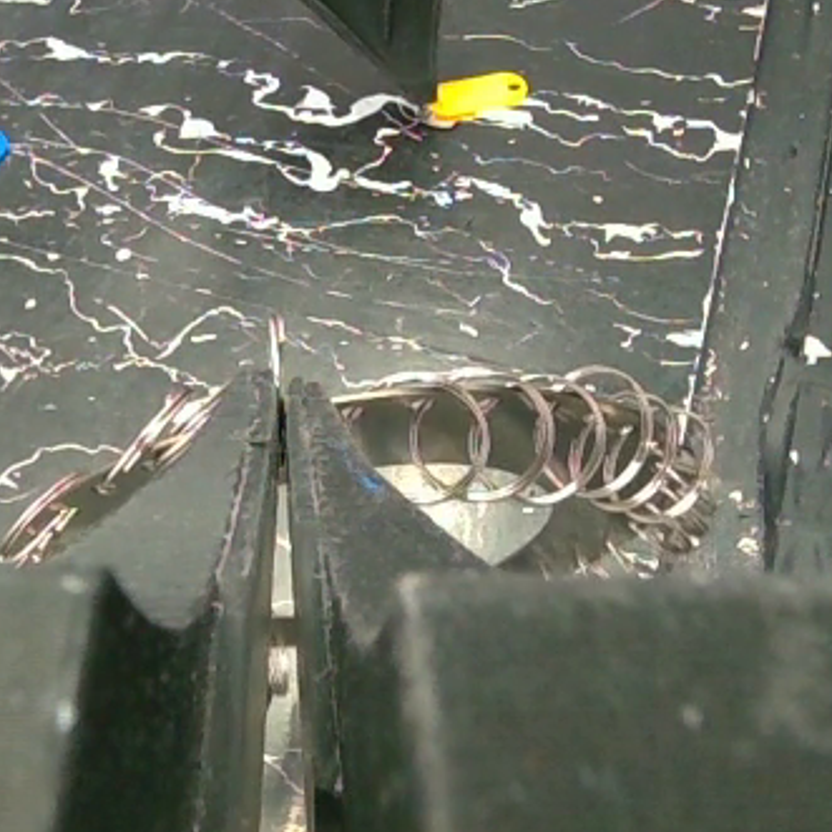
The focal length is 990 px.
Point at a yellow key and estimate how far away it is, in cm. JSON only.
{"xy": [466, 96], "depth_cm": 47.9}
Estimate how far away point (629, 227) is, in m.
0.42
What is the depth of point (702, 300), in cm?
40.1
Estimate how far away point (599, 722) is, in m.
0.03
